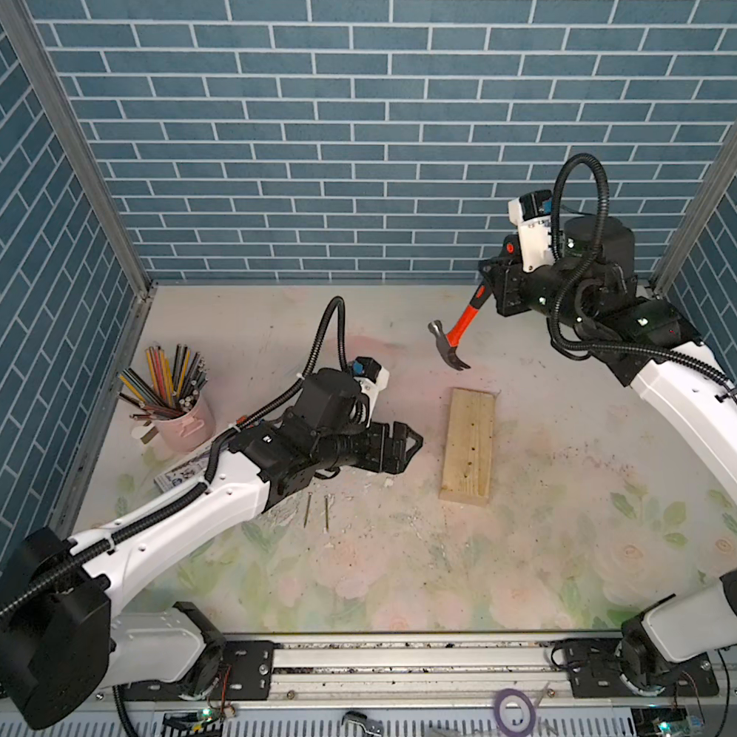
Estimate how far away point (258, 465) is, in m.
0.567
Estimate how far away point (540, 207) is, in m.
0.630
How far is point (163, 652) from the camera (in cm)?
57.4
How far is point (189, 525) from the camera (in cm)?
48.8
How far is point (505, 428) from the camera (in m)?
1.003
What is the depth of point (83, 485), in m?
0.948
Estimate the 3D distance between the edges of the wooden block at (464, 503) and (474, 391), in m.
0.207
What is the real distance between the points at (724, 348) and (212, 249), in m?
1.072
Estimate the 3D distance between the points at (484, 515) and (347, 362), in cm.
38.2
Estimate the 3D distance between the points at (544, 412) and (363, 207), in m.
0.540
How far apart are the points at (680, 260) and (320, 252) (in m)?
0.796
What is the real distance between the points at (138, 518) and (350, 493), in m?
0.486
